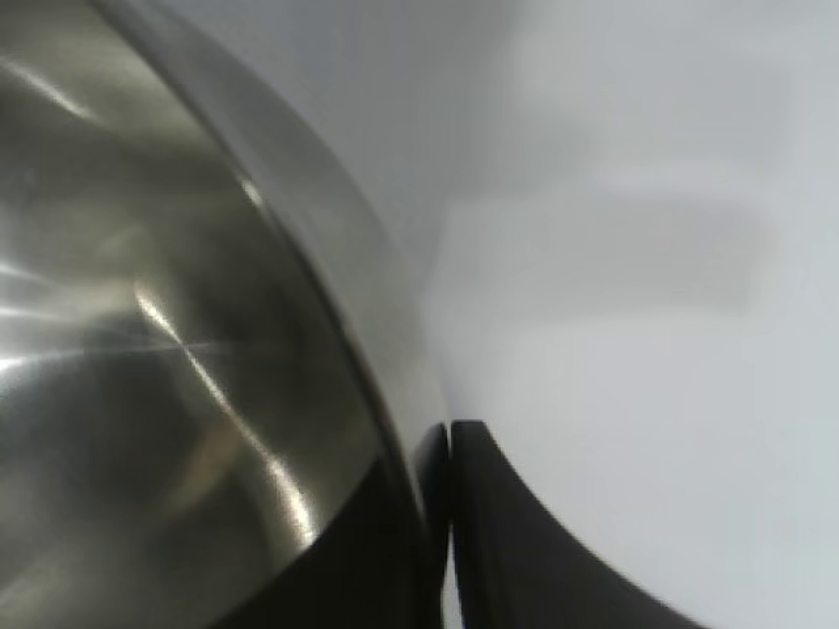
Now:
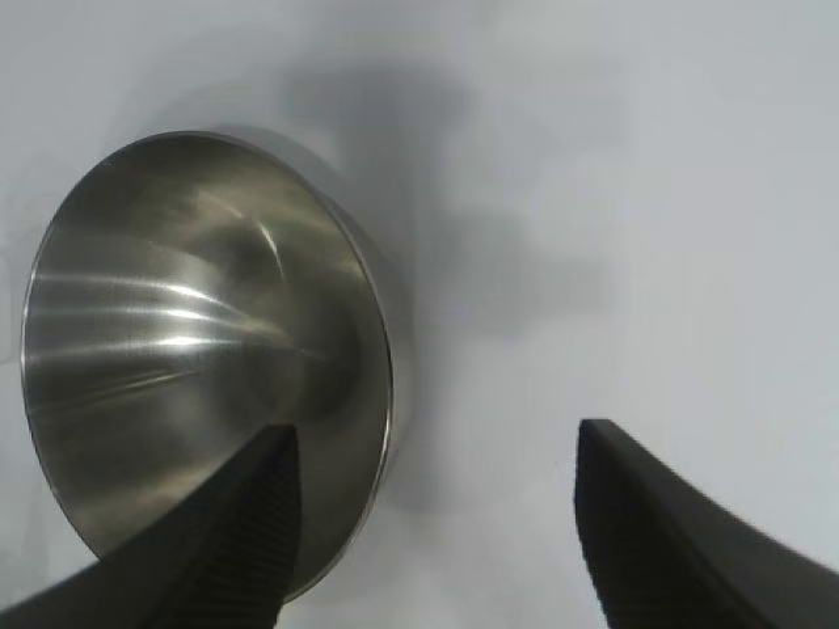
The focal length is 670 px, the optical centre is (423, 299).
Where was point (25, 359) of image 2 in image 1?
out of view
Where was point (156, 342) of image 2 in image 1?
out of view
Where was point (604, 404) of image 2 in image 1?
[546, 402]
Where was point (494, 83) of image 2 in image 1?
out of view
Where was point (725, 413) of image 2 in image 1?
[706, 428]
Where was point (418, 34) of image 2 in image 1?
out of view
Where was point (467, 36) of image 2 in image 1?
out of view
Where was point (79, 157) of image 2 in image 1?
out of view
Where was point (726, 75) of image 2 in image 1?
out of view
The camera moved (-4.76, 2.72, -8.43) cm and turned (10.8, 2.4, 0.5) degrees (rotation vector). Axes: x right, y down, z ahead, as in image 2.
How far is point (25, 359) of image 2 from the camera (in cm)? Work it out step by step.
Same point in image 1: out of view, so can't triangulate
Estimated depth ≈ 29.3 cm
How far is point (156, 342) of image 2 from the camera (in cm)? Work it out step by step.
Same point in image 1: out of view, so can't triangulate
Estimated depth ≈ 33.3 cm
